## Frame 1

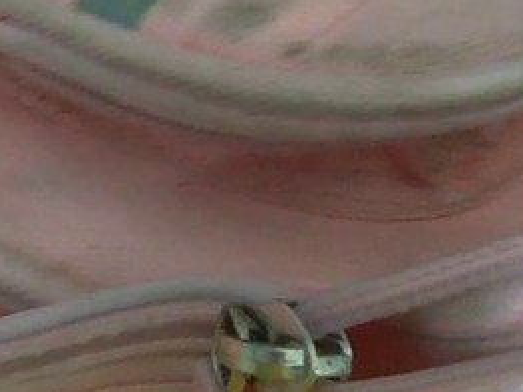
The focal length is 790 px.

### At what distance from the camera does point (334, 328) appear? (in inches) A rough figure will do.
3

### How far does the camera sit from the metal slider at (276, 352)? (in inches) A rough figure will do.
3

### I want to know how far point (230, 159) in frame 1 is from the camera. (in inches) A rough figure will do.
4

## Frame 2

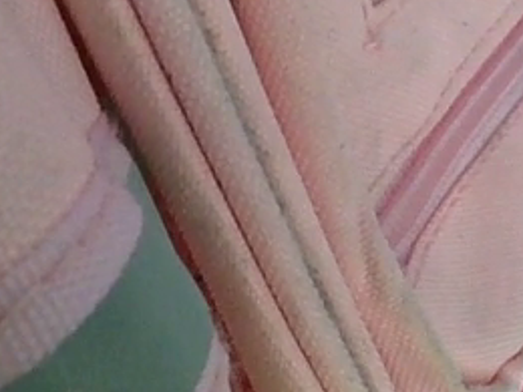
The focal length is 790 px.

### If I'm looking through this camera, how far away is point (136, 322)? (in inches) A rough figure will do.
2

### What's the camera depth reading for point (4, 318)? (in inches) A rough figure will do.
2

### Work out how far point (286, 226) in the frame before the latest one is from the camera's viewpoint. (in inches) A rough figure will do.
4

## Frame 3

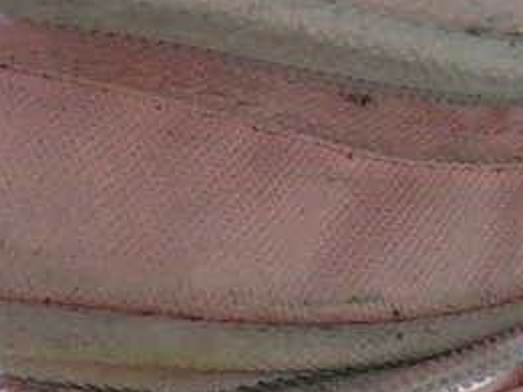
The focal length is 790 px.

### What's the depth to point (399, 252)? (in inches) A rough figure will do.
4

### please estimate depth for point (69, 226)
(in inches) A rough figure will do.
3

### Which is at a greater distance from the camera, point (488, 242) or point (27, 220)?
point (488, 242)

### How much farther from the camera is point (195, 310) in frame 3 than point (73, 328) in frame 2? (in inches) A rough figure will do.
1

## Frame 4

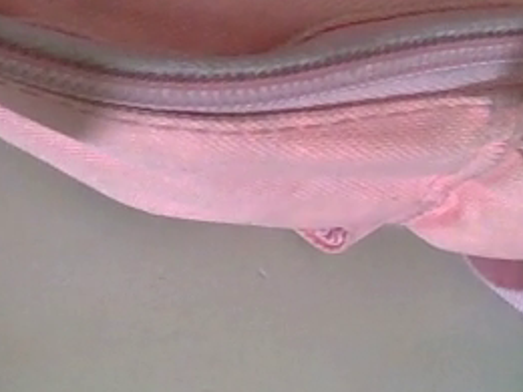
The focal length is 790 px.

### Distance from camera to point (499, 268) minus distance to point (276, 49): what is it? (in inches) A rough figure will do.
4

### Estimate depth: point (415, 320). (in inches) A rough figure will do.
8

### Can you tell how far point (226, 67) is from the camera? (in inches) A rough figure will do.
4

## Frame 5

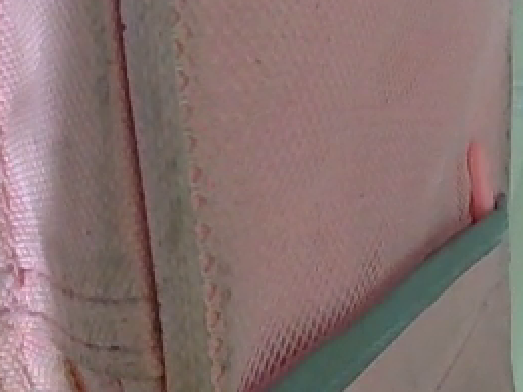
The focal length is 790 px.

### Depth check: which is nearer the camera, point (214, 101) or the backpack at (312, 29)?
point (214, 101)

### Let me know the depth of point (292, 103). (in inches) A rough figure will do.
4

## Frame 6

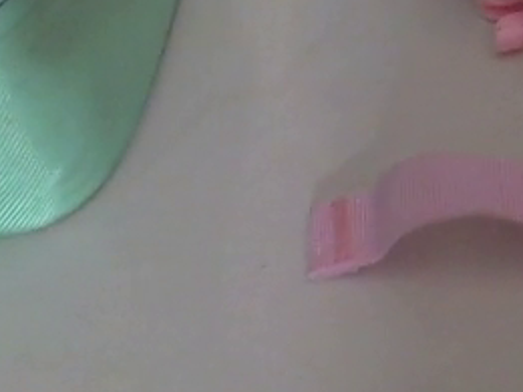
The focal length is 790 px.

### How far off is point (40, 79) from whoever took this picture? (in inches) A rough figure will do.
9

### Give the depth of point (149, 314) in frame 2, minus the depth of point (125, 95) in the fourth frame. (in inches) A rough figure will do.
-2

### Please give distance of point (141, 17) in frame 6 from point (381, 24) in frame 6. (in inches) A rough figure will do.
3

